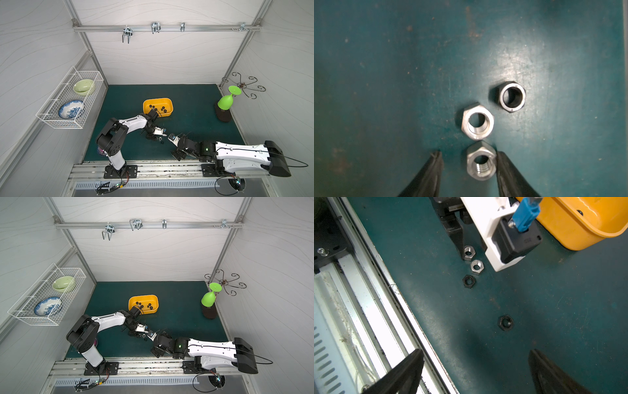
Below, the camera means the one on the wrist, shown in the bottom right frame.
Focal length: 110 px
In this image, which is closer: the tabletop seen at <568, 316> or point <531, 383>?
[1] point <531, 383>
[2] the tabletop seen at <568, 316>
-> 1
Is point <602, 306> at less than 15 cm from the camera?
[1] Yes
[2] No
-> 2
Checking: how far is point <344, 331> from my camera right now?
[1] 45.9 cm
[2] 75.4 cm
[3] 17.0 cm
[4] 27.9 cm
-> 3
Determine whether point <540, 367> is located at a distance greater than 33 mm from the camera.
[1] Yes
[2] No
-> 1
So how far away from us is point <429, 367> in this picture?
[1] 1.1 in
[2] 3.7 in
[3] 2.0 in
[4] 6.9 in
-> 4
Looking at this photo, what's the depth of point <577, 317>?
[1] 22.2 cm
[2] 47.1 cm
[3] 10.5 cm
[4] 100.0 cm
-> 1
